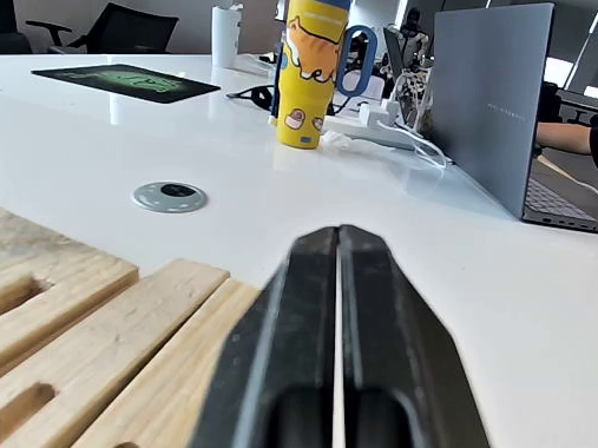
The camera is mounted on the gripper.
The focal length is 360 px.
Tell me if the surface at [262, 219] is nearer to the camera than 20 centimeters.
No
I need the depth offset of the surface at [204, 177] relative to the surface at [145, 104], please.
-22.4 centimeters
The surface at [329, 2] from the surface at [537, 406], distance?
47.5 centimeters
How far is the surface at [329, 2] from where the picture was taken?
45.4 centimeters
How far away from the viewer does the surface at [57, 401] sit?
12.7 centimeters
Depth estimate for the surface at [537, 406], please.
18.2 centimeters
